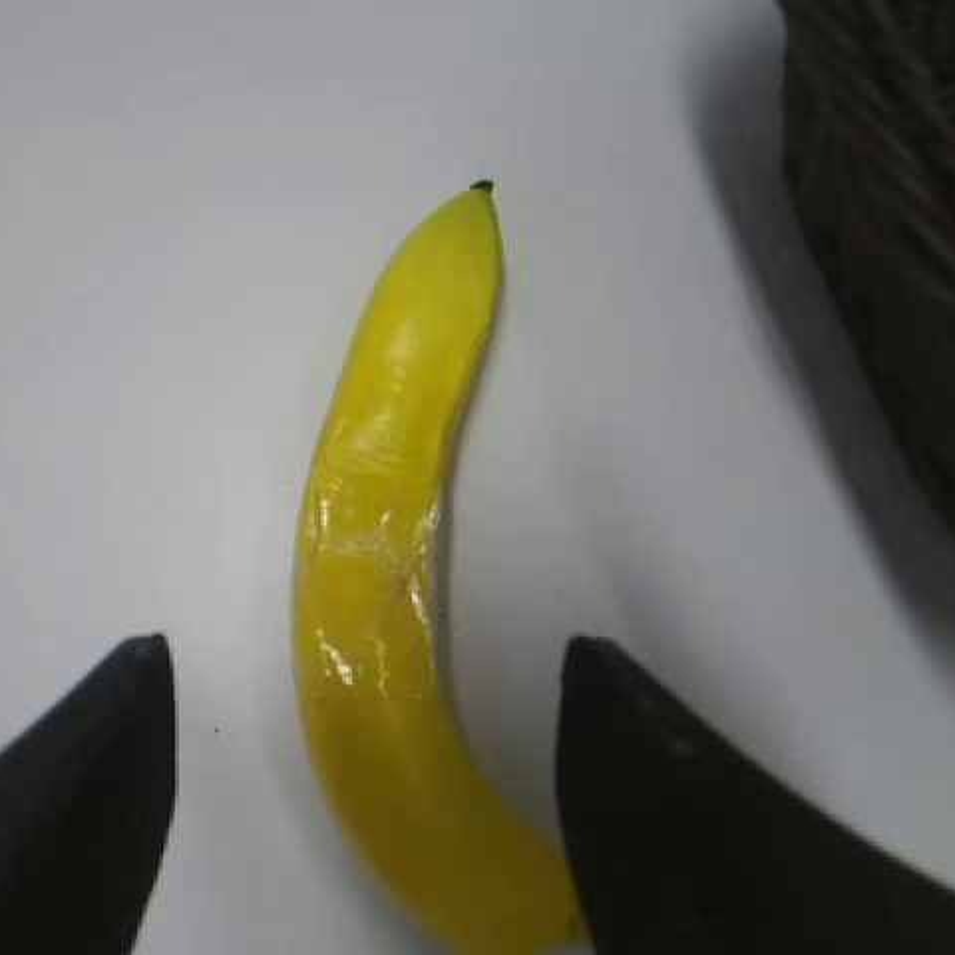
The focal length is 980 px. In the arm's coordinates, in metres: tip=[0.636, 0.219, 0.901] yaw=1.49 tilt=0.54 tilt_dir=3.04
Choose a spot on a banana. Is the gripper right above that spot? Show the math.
Banana: pixel (468, 866)
Where the gripper would land: (349, 679)
Gap right in the image ~ 0.026 m
Gap up in the image ~ -0.039 m
Image right, in the arm's axes = (cos(yaw), sin(yaw)) = (cos(1.49), sin(1.49)) = (0.081, 0.997)
Image up, in the arm's axes = (-sin(yaw), cos(yaw)) = (-0.997, 0.081)
Move = gap right * image right + gap up * image up = 0.026 * (0.081, 0.997) + (-0.039) * (-0.997, 0.081) = (0.041, 0.023) m
New position = tip + move = (0.636, 0.219) + (0.041, 0.023) = (0.677, 0.242) m
Distance to move = sqrt(0.041**2 + 0.023**2) = 0.047 m
Lined up (within 0.02 m)? 0.047 >= 0.02, so no
